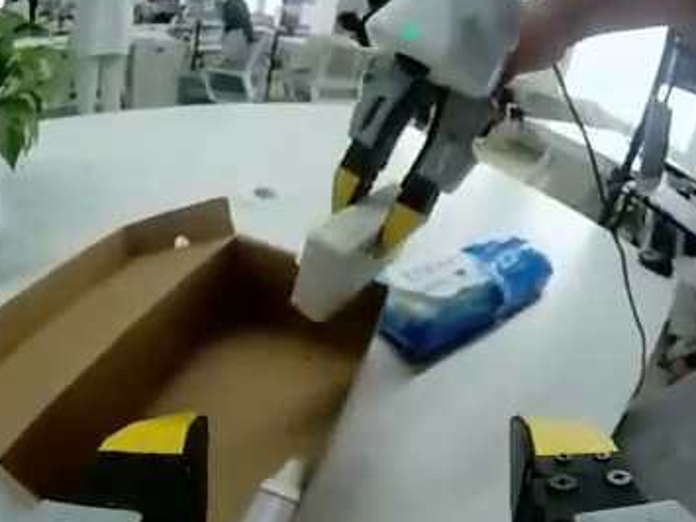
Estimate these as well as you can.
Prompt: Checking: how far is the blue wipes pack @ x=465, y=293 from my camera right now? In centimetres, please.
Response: Roughly 41.4 centimetres.

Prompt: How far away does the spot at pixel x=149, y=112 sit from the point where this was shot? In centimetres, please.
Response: Roughly 94.2 centimetres.

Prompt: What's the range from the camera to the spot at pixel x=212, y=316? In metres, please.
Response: Roughly 0.372 metres.

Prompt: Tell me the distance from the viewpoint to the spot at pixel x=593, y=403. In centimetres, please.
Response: Roughly 38.8 centimetres.

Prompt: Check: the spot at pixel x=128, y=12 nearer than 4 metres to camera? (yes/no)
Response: Yes.

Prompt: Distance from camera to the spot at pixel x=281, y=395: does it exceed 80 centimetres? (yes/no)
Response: No.

